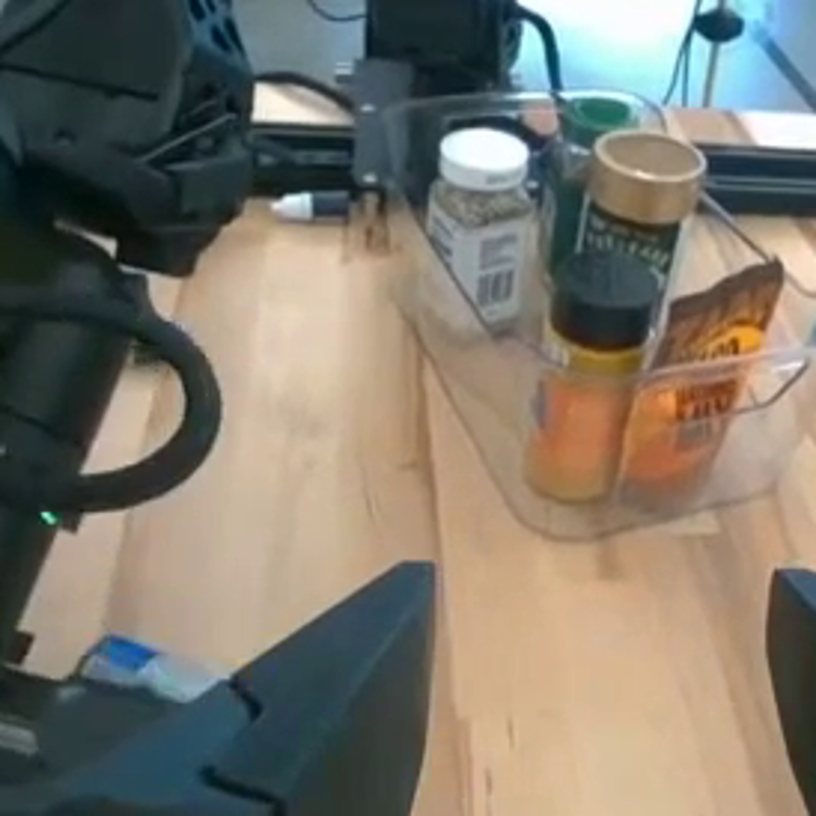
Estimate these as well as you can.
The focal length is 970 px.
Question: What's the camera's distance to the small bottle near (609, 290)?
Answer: 398 mm

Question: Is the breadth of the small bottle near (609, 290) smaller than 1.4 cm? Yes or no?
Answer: no

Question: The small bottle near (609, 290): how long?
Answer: 113 mm

